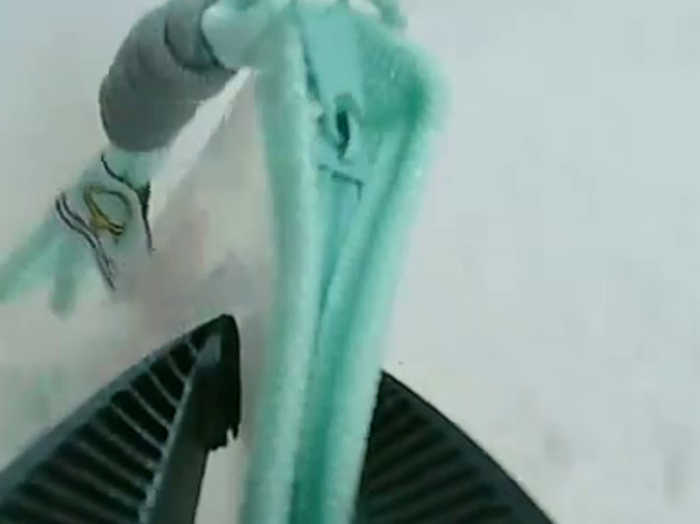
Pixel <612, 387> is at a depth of 10 inches.
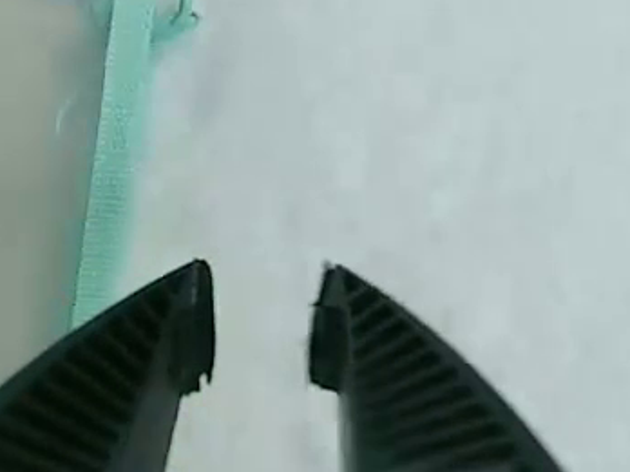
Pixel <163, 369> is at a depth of 4 inches.
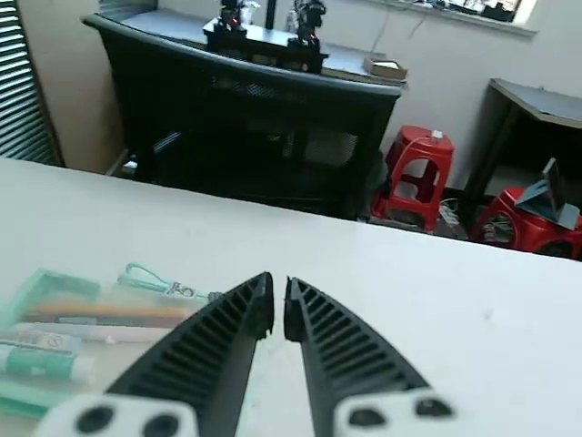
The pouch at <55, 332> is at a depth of 14 inches.
